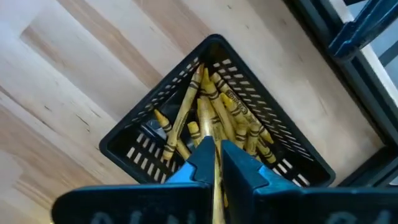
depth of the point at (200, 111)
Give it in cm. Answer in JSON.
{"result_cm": 17.4}

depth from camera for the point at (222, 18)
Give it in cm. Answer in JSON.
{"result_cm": 17.6}

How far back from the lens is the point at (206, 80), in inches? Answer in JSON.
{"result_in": 6.8}

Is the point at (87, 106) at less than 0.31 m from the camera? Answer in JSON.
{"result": true}

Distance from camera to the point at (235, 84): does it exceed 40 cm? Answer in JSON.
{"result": false}

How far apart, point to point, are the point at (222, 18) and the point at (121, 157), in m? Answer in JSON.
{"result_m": 0.141}

